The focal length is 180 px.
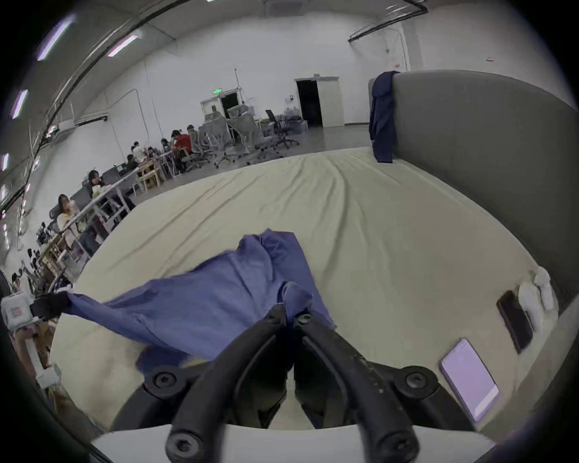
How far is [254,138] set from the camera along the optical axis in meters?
2.595

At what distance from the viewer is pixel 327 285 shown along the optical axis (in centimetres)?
33.2

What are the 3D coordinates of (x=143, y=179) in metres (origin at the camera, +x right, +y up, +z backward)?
(-4.252, 1.479, -3.870)

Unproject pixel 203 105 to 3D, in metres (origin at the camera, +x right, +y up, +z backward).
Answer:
(-3.268, 4.720, -5.077)

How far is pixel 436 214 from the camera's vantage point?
0.425 meters

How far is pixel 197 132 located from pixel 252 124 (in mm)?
2770

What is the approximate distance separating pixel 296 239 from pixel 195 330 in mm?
288

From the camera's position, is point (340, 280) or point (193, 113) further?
point (193, 113)

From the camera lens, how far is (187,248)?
1.676 feet

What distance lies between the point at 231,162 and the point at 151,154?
12.384 feet

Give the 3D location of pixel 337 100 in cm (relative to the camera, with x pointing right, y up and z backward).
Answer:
(185.6, 515.5, -554.3)

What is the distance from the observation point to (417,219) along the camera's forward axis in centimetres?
42.5

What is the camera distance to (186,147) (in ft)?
12.179

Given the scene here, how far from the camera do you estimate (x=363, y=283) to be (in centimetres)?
31.7

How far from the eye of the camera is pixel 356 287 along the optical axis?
31.3cm

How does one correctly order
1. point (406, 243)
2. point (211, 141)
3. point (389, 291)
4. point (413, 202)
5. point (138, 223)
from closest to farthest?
point (389, 291)
point (406, 243)
point (413, 202)
point (138, 223)
point (211, 141)

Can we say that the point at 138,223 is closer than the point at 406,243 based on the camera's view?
No

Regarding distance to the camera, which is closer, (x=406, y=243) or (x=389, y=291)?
(x=389, y=291)

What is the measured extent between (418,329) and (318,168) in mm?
814

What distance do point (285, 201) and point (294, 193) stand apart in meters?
0.068

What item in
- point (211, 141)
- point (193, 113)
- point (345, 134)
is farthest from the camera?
point (193, 113)

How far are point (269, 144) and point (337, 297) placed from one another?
3.027 meters

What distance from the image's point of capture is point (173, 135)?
140.08 inches
